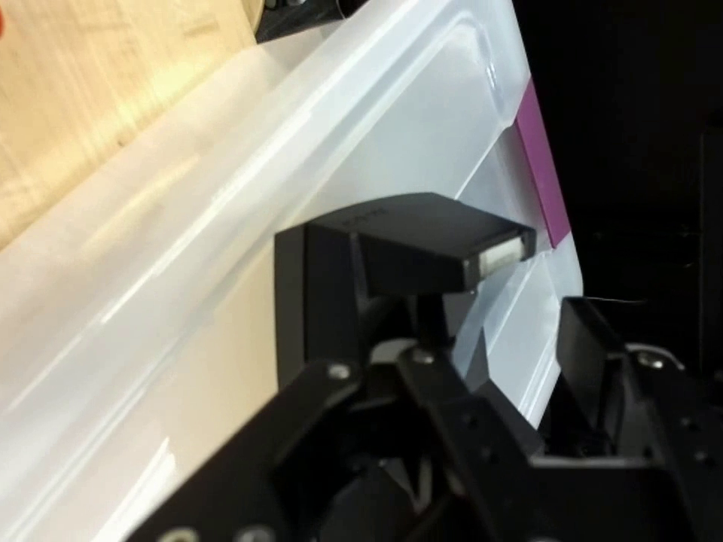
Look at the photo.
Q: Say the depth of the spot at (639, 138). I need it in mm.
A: about 541 millimeters
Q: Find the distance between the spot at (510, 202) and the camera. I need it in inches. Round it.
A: about 12 inches
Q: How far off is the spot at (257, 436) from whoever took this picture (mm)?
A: about 99 millimeters
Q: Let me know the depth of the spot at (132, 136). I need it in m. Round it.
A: about 0.30 meters
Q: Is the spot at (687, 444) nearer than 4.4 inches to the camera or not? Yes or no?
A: yes
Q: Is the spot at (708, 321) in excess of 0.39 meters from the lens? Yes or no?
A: yes
